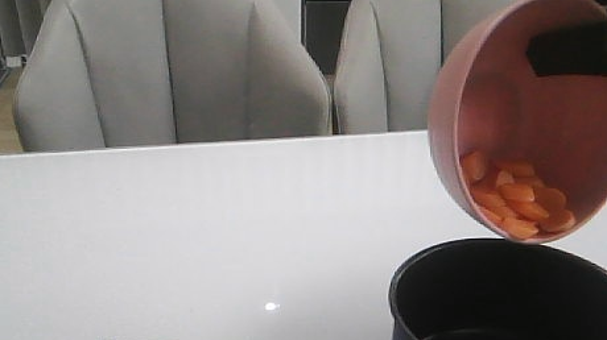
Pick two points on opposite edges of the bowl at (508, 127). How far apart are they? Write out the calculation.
Actual size ≈ 13.0 cm
Edge pixels: (492, 16), (576, 228)
Apparent size = sqrt((576 - 492)^2 + (228 - 16)^2) = 228 px
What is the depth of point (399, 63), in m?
1.178
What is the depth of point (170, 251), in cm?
64.4
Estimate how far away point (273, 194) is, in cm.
76.1
